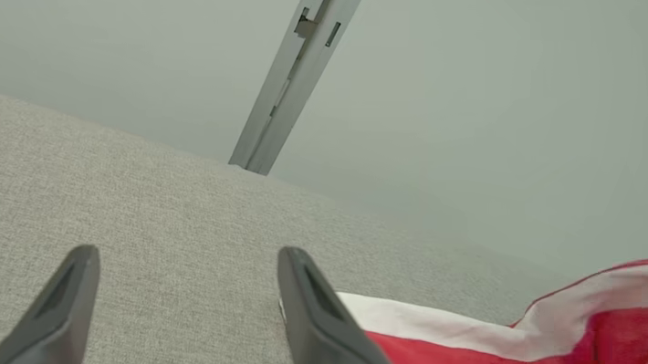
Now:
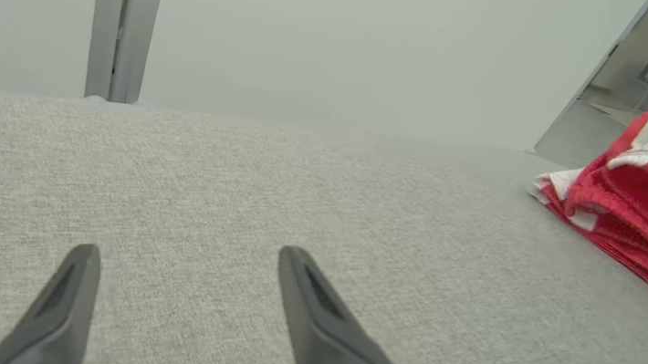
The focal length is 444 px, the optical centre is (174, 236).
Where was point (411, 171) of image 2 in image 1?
[478, 271]
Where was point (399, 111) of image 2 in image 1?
[498, 229]
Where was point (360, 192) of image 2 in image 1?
[432, 273]
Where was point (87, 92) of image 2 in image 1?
[231, 159]
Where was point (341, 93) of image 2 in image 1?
[445, 202]
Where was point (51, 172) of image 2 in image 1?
[237, 211]
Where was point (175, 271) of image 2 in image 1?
hidden
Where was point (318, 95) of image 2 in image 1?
[423, 200]
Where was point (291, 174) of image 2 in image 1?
[384, 249]
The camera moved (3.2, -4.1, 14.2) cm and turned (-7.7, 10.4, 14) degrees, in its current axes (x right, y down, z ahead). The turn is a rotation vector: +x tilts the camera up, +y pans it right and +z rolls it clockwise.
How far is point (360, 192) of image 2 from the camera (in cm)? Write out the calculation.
In image 1: (432, 273)
Lens distortion: small
Corrected for the turn = (432, 273) rotated by (7.7, -10.4, -14) degrees = (330, 164)
Disparity in x = 330 - 360 = -30 px
Pixels from centre = 330 - 174 = 156 px
Depth = (focal length · move right - pixels from centre · move ahead) / disparity = (444 · 3.2 - 156 · 14.2) / (-30) = (1420.8 - 2215.2) / (-30) = -794.4 / (-30) = 26.5 cm
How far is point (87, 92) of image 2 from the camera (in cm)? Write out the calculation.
In image 1: (231, 159)
Lens distortion: small
Corrected for the turn = (231, 159) rotated by (7.7, -10.4, -14) degrees = (123, 94)
Disparity in x = 123 - 87 = 36 px
Pixels from centre = 123 - 174 = -51 px
Depth = (focal length · move right - pixels from centre · move ahead) / disparity = (444 · 3.2 - (-51) · 14.2) / 36 = (1420.8 - (-724.2)) / 36 = 2145 / 36 = 59.6 cm
